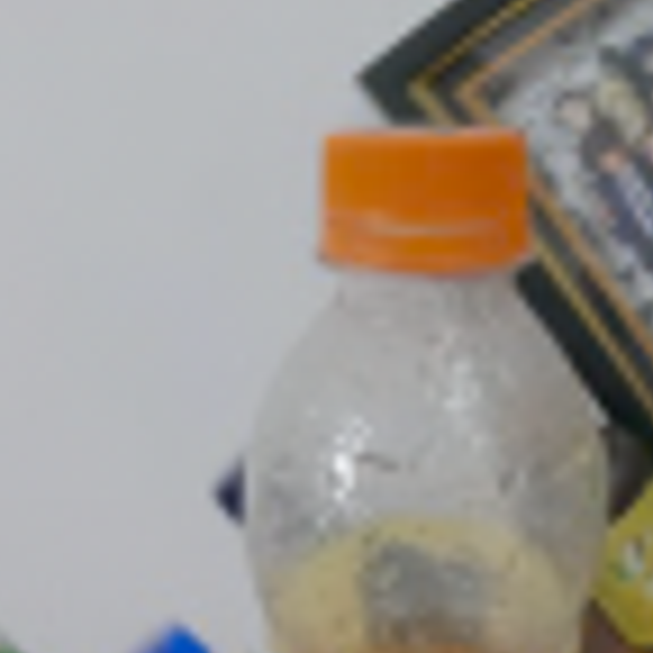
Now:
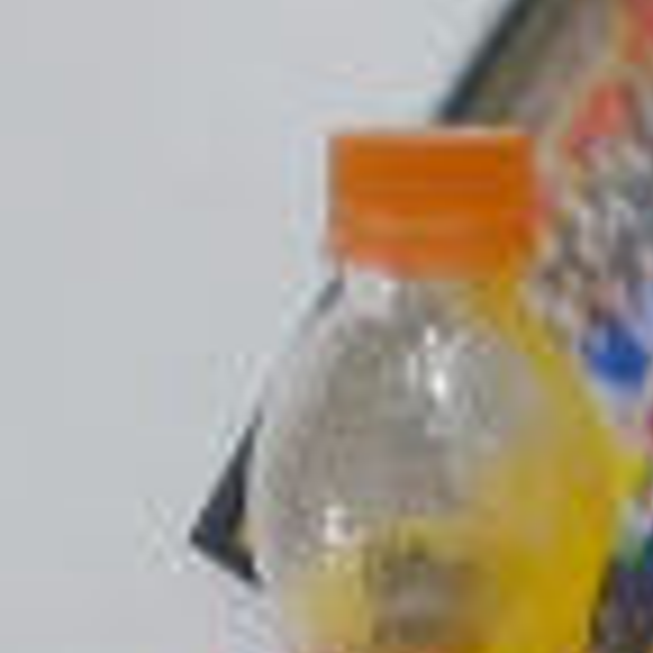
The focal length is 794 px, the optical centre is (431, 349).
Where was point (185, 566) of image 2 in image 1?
[297, 149]
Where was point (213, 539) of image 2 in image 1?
[387, 83]
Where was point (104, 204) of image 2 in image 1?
out of view
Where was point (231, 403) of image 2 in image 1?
out of view
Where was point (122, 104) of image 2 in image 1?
out of view
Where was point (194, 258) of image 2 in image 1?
out of view
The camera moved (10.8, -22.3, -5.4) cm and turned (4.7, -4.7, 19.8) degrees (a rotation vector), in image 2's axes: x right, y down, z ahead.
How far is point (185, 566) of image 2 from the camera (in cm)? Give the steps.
Match in image 1: (297, 149)
Lens distortion: too large to triangulate
Estimated depth ≈ 56.6 cm
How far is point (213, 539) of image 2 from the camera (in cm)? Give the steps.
Match in image 1: (387, 83)
Lens distortion: too large to triangulate
Estimated depth ≈ 48.6 cm
